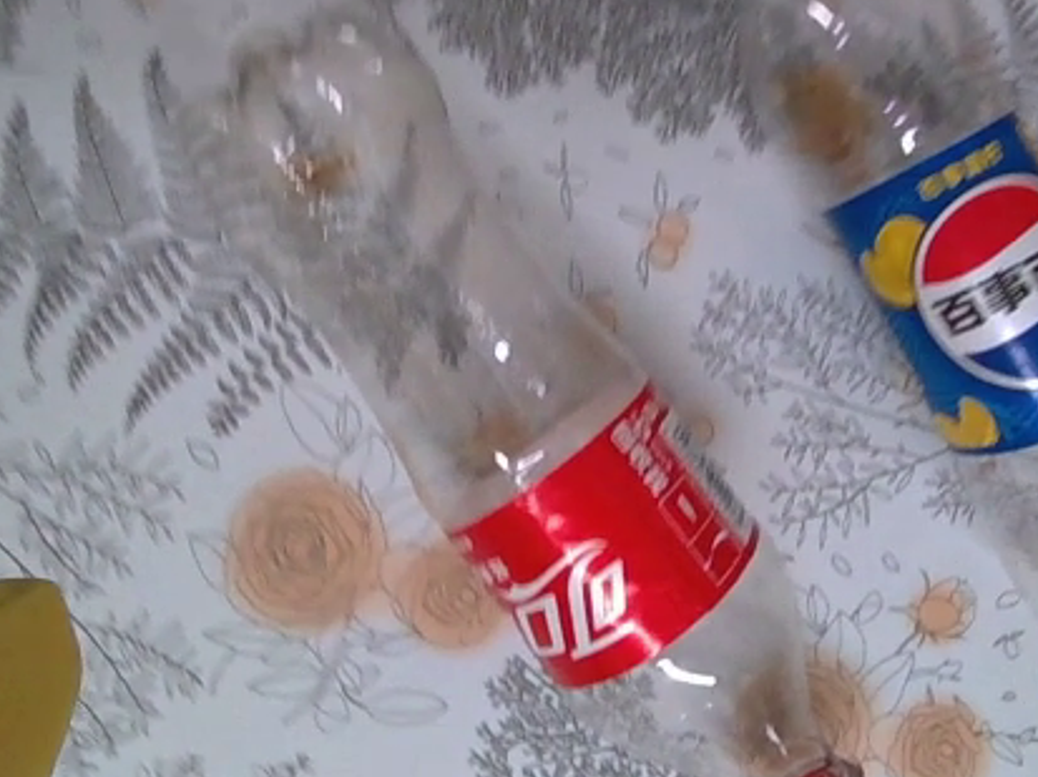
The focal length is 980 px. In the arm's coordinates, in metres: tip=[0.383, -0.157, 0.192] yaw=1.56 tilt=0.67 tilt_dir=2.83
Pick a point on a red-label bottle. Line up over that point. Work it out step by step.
Red-label bottle: pixel (596, 579)
Going straight down, the gripper lands at: (409, 512)
Error right in the image ~ 0.034 m
Error up in the image ~ -0.012 m
Image right, in the arm's axes = (cos(yaw), sin(yaw)) = (cos(1.56), sin(1.56)) = (0.011, 1.000)
Image up, in the arm's axes = (-sin(yaw), cos(yaw)) = (-1.000, 0.011)
Move = error right * image right + error up * image up = 0.034 * (0.011, 1.000) + (-0.012) * (-1.000, 0.011) = (0.012, 0.034) m
Goal = tip + move = (0.383, -0.157) + (0.012, 0.034) = (0.395, -0.123) m
Distance to move = sqrt(0.012**2 + 0.034**2) = 0.036 m
Lined up to begin with (within 0.02 m)? 0.036 >= 0.02, so no
